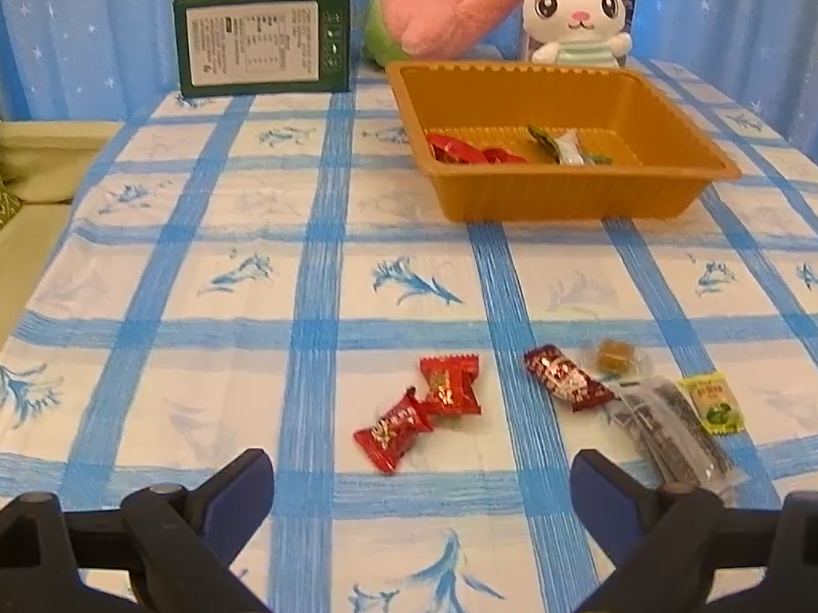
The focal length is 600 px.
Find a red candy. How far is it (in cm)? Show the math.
Pixel: (393, 434)
Edge pixels: (368, 457), (423, 412)
Size in pixels = √((423 - 368)² + (457 - 412)²) = 71 px
Real size ≈ 3.5 cm
Distance = focal length · real size / size in pixels = 600 · 3.5 / 71 = 29.6 cm
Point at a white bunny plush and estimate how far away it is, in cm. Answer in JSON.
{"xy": [575, 17], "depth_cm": 59.5}
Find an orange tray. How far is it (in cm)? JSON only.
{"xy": [481, 103], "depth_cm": 55.9}
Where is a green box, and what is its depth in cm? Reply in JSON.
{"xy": [256, 28], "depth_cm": 58.8}
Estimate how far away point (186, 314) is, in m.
0.361
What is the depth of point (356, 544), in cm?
25.3
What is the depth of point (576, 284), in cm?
40.7
